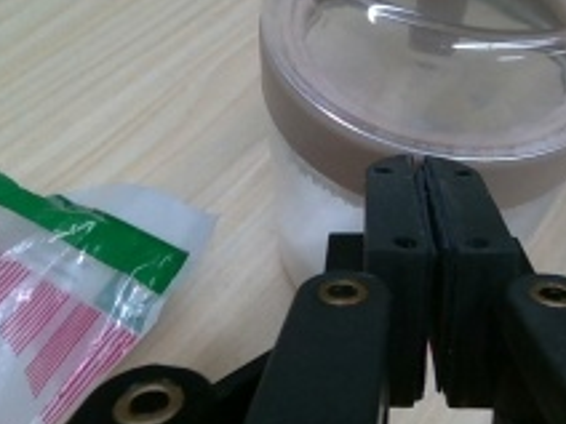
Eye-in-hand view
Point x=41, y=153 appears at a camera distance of 8.9 inches.
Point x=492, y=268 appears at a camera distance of 3.0 inches.
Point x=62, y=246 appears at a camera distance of 6.2 inches.
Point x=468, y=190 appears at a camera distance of 3.6 inches.
